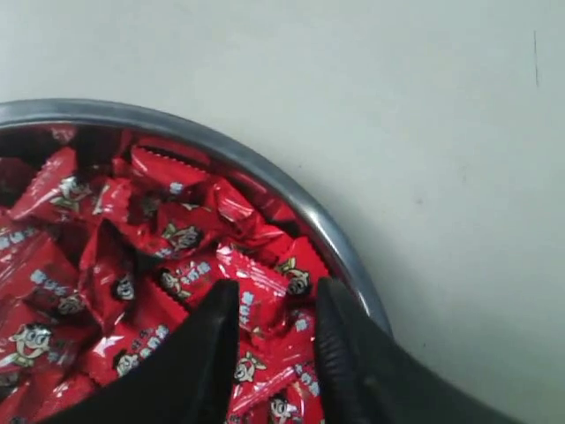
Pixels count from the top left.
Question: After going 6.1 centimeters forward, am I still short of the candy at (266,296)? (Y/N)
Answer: N

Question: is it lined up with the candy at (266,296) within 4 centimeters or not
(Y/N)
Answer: Y

